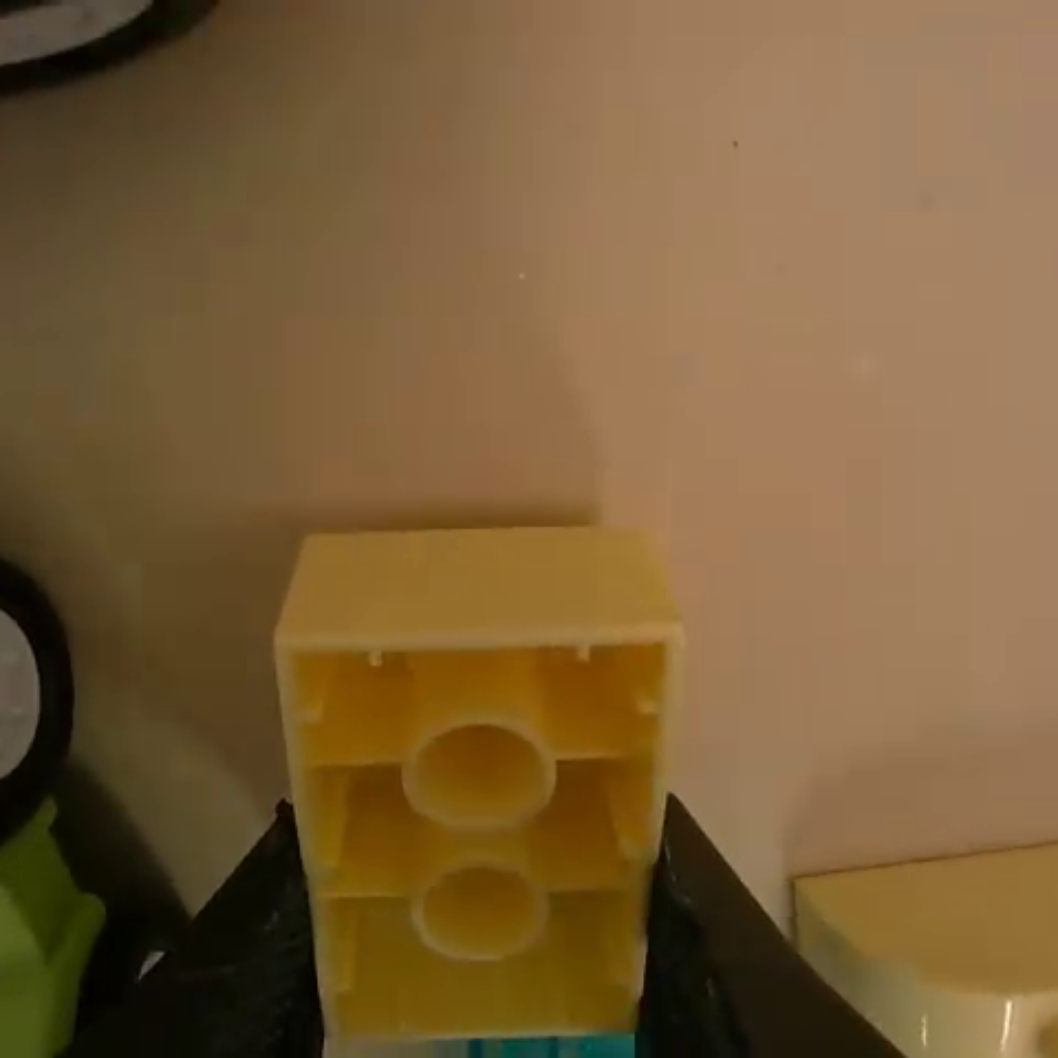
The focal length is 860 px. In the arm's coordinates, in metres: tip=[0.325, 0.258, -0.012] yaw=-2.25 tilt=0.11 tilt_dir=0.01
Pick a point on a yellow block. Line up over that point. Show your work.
Yellow block: at (479, 583)
Going straight down, the gripper lands at: (446, 849)
Offset right in the picture ≈ 0.004 m
Offset up in the picture ≈ 0.034 m
Picture right, in the arm's axes = (cos(yaw), sin(yaw)) = (cos(-2.25), sin(-2.25)) = (-0.628, -0.778)
Picture up, in the arm's axes = (-sin(yaw), cos(yaw)) = (0.778, -0.628)
Move = offset right · picture right + offset up · picture up = 0.004 · (-0.628, -0.778) + 0.034 · (0.778, -0.628) = (0.024, -0.024) m
Goal = tip + move = (0.325, 0.258) + (0.024, -0.024) = (0.349, 0.234) m
Length of the move = √(0.024² + (-0.024)²) = 0.034 m
Lined up before moving (within 0.02 m)? 0.034 ≥ 0.02, so no
